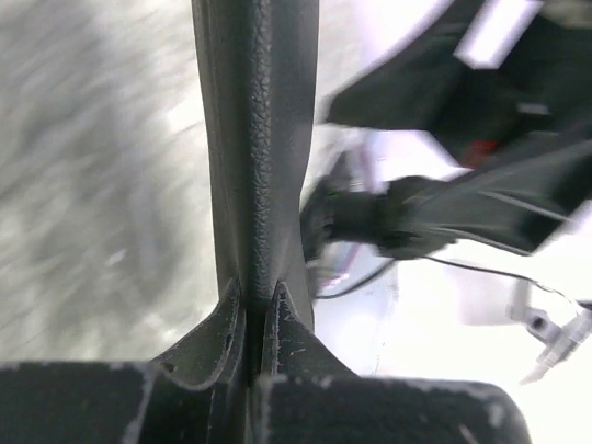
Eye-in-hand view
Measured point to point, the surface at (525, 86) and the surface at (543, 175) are 6.8 cm apart.
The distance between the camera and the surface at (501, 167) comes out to 17.7 cm.
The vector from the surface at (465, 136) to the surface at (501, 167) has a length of 8.0 cm.
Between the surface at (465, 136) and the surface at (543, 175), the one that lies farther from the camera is the surface at (465, 136).
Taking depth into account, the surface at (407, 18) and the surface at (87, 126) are 54.6 cm apart.
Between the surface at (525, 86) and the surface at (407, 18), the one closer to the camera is the surface at (525, 86).
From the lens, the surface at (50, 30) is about 19.9 cm away.
